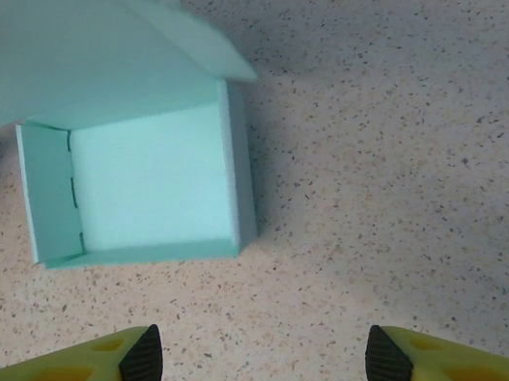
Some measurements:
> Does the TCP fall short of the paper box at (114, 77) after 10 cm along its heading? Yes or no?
Yes
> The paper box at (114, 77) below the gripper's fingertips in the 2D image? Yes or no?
No
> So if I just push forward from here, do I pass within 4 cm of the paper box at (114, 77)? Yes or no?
No
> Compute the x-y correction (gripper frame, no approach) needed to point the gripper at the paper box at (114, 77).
8.2 cm left, 4.3 cm up
